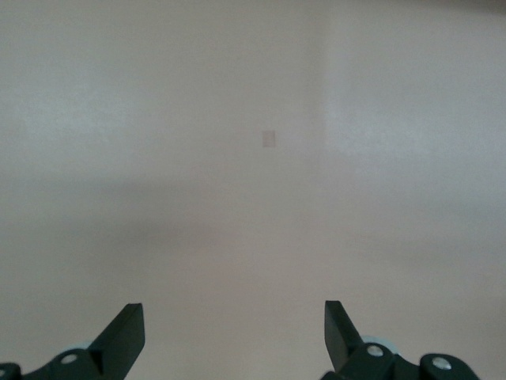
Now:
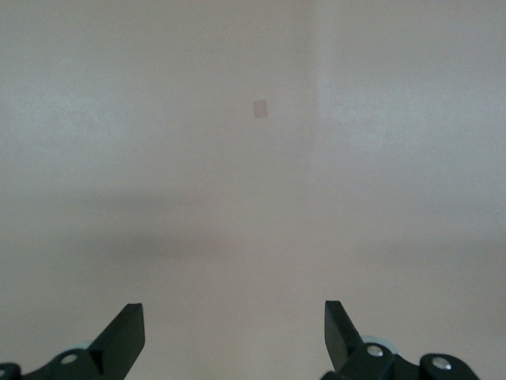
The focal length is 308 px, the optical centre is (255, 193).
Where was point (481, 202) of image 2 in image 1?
[481, 233]
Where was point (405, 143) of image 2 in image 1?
[408, 175]
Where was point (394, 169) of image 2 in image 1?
[397, 200]
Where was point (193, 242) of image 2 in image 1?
[199, 265]
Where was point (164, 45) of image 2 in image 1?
[177, 74]
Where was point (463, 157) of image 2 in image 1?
[465, 190]
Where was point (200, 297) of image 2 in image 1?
[205, 318]
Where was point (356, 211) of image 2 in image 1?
[359, 240]
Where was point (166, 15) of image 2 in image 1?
[180, 45]
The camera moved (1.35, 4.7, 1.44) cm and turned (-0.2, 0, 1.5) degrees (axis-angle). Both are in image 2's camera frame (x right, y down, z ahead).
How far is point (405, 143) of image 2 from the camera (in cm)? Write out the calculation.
Match in image 1: (408, 175)
Lens distortion: small
With the camera's turn undone = (408, 175) rotated by (0.2, 0, -1.5) degrees = (407, 170)
Disparity in y = 170 - 143 = 27 px
Pixels from centre = 170 - 193 = -23 px
Depth = (focal length × move down - pixels from centre × move ahead) / disparity = (308 × 4.7 - (-23) × 1.44) / 27 = (1447.6 - (-33.12)) / 27 = 1480.72 / 27 = 54.8 cm
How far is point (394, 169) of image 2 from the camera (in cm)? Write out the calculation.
Match in image 1: (397, 200)
Lens distortion: small
With the camera's turn undone = (397, 200) rotated by (0.2, 0, -1.5) degrees = (397, 195)
Disparity in y = 195 - 169 = 26 px
Pixels from centre = 195 - 193 = 2 px
Depth = (focal length × move down - pixels from centre × move ahead) / disparity = (308 × 4.7 - 2 × 1.44) / 26 = (1447.6 - 2.88) / 26 = 1444.72 / 26 = 55.6 cm
